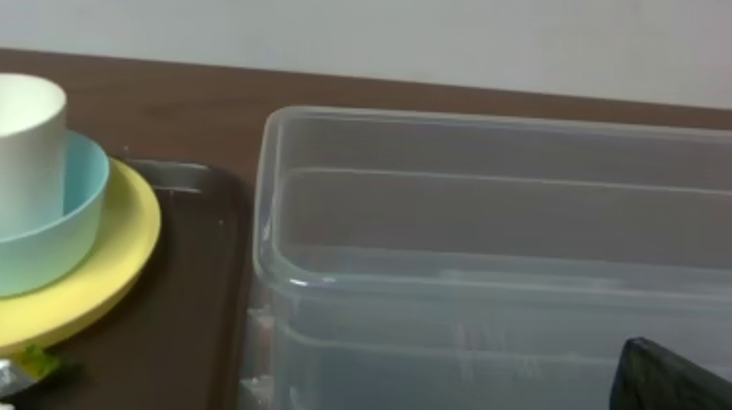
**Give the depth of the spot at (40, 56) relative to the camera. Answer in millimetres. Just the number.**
559

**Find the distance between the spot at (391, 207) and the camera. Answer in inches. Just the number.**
14.0

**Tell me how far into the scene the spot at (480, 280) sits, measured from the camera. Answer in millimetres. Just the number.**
379

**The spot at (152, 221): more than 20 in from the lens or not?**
Nope.

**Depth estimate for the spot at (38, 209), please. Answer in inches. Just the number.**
12.1

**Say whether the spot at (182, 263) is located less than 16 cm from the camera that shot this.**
Nope.

